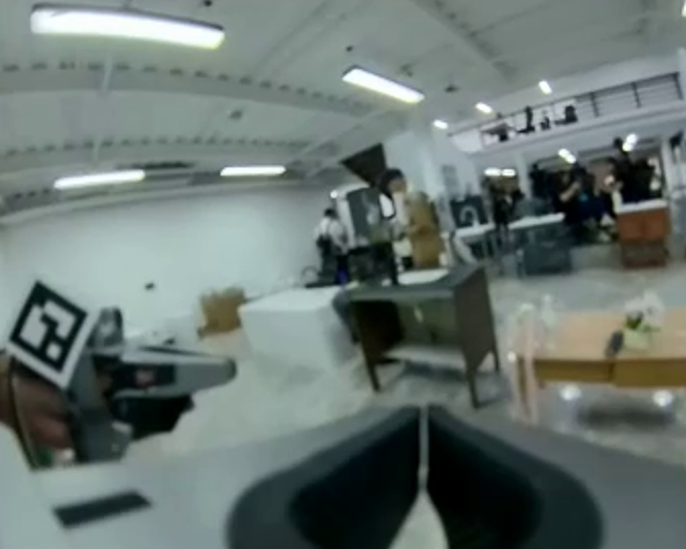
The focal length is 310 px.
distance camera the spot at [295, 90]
3.36 meters
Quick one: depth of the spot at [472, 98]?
3.84 meters
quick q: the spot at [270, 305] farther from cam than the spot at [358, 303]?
yes
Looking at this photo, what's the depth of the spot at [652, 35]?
1.77 meters
